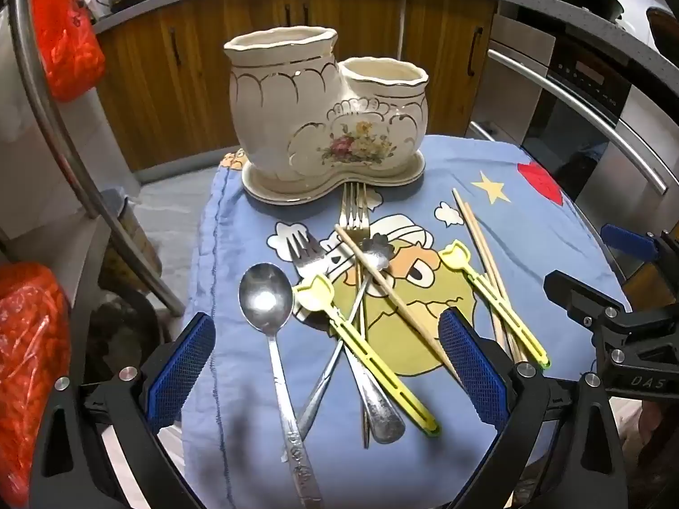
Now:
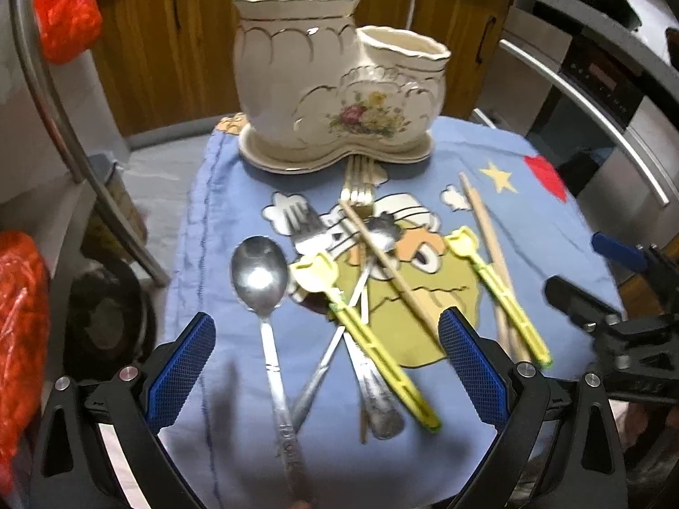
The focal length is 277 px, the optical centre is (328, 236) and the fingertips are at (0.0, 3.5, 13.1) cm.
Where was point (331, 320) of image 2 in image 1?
[332, 336]
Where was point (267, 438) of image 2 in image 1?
[276, 445]
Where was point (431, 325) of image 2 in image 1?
[426, 336]
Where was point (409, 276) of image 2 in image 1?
[404, 292]
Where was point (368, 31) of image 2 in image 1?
[350, 64]
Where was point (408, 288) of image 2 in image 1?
[402, 303]
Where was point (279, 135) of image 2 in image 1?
[276, 170]
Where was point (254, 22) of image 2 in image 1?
[243, 69]
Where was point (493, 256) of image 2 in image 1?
[487, 266]
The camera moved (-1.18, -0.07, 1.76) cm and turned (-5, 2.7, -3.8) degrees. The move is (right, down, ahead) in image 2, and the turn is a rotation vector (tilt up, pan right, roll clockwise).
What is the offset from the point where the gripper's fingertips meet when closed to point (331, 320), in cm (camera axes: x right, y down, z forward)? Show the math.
Match in image 1: (332, 336)
Lens distortion: small
Without the rotation = (332, 336) rotated by (5, -2.7, 3.8) degrees = (313, 309)
Disparity in x = 313 - 331 = -18 px
Pixels from centre = 313 - 328 = -15 px
Depth = (focal length * move right - pixels from centre * move ahead) / disparity = (277 * (-1.18) - (-15) * 1.76) / (-18) = (-326.86 - (-26.4)) / (-18) = -300.46 / (-18) = 16.7 cm
Right of the camera: about 0.2 cm
Down from the camera: about 5.3 cm
Offset = (right, down, depth) - fingertips = (0.2, 5.3, 16.7) - (0.0, 3.5, 13.1) = (0.2, 1.8, 3.6) cm
If I closed now, would that point be between the fingertips? no
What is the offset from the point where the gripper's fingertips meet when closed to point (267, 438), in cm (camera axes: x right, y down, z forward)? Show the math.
Match in image 1: (276, 445)
Lens distortion: too large to triangulate
Depth: about 12.2 cm
Right of the camera: about -3.4 cm
Down from the camera: about 11.4 cm
Offset = (right, down, depth) - fingertips = (-3.4, 11.4, 12.2) - (0.0, 3.5, 13.1) = (-3.4, 7.9, -0.9) cm
If I closed now, would that point be between the fingertips? no
